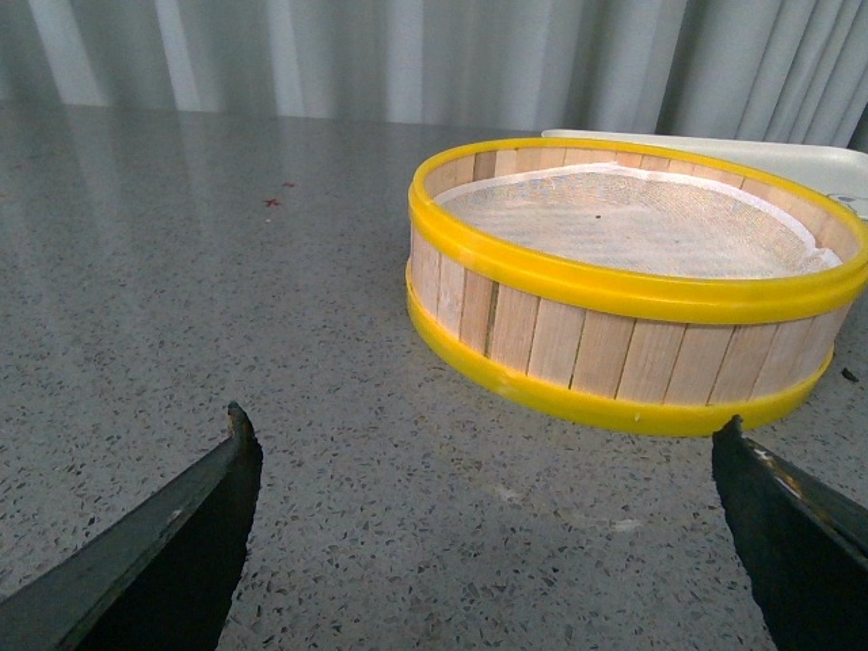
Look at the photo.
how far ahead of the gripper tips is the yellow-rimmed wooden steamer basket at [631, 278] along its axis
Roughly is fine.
9 centimeters from the fingertips.
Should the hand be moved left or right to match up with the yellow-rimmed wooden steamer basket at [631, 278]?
Right, no doubt.
